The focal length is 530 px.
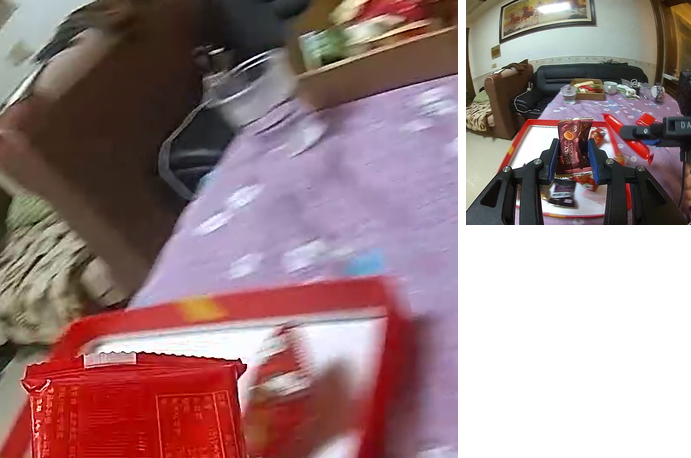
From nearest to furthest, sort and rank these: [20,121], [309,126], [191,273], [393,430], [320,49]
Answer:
1. [393,430]
2. [191,273]
3. [309,126]
4. [320,49]
5. [20,121]

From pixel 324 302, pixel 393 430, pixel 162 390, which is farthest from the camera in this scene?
pixel 324 302

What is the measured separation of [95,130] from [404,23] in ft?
3.392

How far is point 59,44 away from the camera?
141.5 centimetres

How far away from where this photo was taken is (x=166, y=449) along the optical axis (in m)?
0.114

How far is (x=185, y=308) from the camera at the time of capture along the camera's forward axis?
314 millimetres

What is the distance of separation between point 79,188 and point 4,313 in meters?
1.054

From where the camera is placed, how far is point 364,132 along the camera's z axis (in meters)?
0.390

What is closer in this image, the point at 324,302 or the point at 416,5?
the point at 324,302

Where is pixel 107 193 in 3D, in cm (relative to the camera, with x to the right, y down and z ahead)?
(-31.6, -9.9, 137.3)

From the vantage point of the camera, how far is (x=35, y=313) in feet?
6.289

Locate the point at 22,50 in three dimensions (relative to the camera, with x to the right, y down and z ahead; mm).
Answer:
(-950, -930, 2365)

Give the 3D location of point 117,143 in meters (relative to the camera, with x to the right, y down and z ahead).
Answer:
(-0.291, -0.240, 1.399)

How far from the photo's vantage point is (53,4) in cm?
209.3

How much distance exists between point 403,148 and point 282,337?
7.08 inches

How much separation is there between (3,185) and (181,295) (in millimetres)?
3195

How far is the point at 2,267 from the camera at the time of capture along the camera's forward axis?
2.437m

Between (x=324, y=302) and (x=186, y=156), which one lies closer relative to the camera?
(x=324, y=302)

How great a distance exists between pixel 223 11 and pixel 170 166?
0.594 metres

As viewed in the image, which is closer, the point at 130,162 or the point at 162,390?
the point at 162,390

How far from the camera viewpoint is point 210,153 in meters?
1.310

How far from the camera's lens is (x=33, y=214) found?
2.510m

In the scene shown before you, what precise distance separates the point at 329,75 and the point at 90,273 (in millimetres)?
1324
